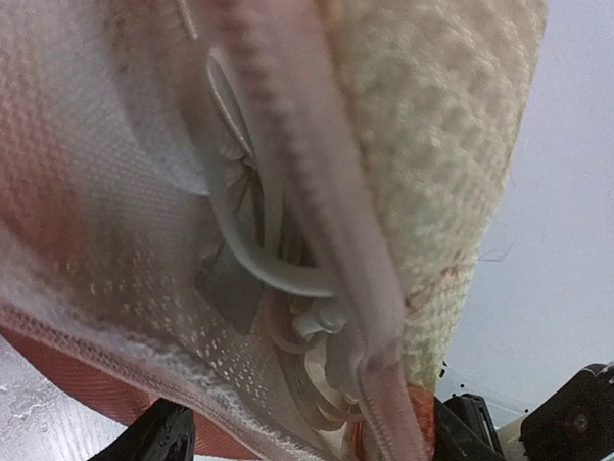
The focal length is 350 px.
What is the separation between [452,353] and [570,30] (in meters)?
0.692

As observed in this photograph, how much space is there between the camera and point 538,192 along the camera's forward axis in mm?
538

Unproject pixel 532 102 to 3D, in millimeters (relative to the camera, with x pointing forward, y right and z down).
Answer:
(512, 409, -229)

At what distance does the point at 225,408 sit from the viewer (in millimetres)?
71

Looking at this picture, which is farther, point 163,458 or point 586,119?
point 586,119

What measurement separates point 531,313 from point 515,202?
0.733 feet

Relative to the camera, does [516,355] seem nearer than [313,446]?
No

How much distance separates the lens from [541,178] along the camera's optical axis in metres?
0.531

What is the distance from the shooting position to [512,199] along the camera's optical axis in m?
0.561

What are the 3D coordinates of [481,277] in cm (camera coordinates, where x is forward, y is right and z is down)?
(61.0, 33.5, 9.1)

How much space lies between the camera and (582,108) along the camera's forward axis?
473mm

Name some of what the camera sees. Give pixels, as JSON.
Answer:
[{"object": "zip", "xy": [331, 191]}]

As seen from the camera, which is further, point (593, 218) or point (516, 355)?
point (516, 355)

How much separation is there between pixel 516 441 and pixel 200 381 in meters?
0.134

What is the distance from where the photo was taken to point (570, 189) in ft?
1.678

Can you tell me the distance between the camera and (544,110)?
50.7 cm

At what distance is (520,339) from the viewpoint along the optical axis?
0.598 meters
